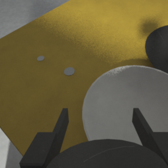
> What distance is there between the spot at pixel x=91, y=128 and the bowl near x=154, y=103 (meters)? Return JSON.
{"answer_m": 0.133}
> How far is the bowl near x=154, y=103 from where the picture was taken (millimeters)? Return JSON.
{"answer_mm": 247}
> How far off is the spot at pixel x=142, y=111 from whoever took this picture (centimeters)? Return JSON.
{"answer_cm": 24.5}
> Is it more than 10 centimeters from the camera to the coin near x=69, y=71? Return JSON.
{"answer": true}
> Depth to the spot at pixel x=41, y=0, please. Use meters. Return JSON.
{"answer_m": 2.371}
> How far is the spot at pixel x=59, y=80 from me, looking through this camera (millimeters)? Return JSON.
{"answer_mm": 309}
